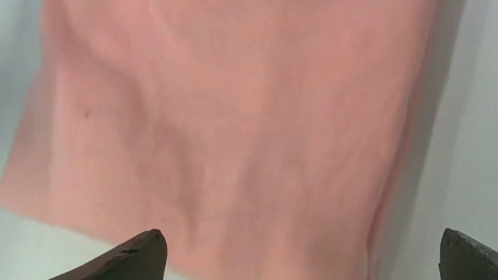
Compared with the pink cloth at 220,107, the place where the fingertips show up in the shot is lower.
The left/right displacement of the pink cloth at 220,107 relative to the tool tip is 42 mm to the left.
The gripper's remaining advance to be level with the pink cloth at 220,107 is 101 mm.
